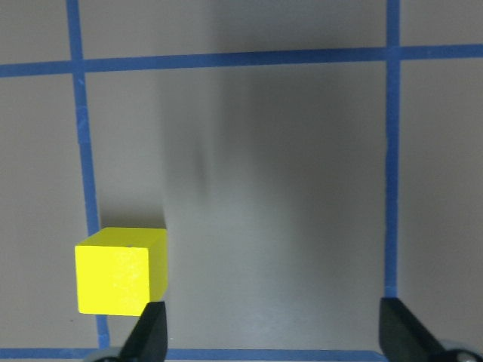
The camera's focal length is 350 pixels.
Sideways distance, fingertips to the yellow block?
Left 96 mm.
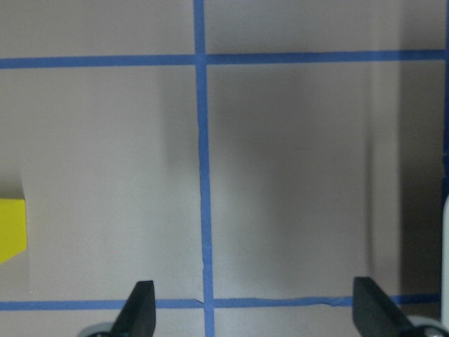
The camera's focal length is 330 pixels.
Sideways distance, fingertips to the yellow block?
Left 218 mm.
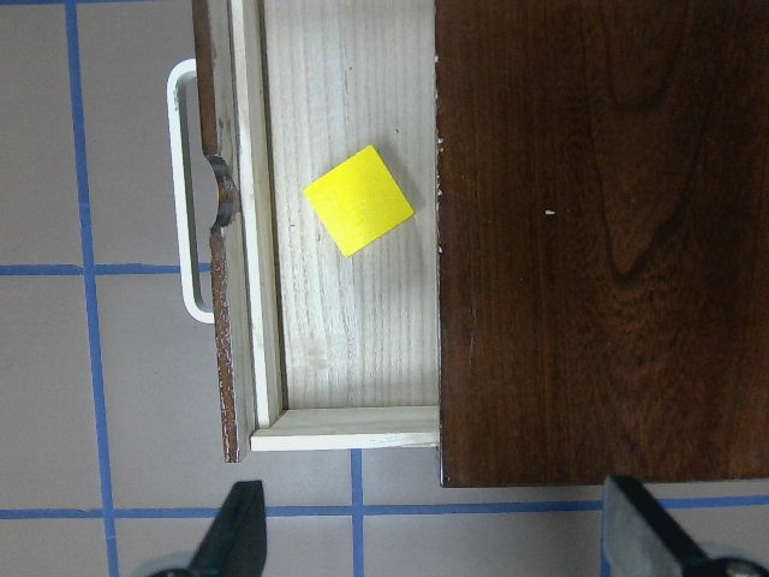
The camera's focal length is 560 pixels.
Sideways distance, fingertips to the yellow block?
Left 31 mm.
